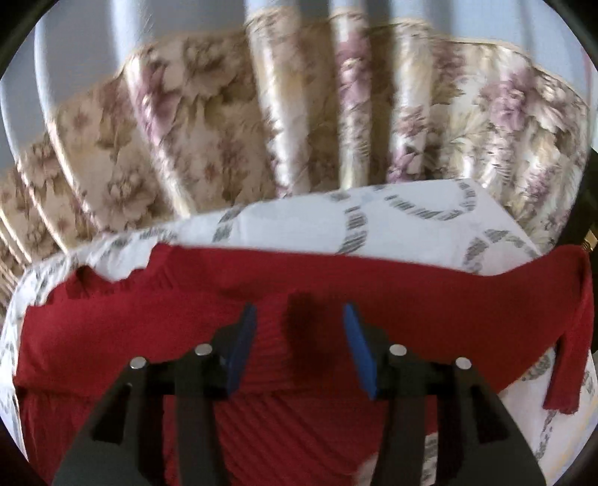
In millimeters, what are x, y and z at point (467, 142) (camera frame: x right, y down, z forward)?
(312, -191, 312)

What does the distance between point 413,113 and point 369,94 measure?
0.09m

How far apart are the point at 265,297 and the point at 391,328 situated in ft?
0.30

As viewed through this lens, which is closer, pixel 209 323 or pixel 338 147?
pixel 209 323

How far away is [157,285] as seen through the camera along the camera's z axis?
0.17 metres

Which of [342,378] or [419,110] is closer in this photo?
[342,378]

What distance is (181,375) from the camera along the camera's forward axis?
61mm

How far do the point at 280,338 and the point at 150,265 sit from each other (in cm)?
15.3

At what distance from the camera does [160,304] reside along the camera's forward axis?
0.514 feet

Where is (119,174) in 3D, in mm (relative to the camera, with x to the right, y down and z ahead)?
(-371, -147, 349)

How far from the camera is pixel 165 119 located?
254mm

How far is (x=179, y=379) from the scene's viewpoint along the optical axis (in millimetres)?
59

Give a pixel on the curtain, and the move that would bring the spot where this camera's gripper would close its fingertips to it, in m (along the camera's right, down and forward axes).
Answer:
(209,123), offset (-0.158, -0.249, 0.211)

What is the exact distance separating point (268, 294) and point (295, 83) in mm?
272

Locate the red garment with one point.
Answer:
[430,299]

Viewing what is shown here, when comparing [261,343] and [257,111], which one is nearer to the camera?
[261,343]

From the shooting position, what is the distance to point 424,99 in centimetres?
27.7

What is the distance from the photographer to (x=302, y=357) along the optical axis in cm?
12.7

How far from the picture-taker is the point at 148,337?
0.14m
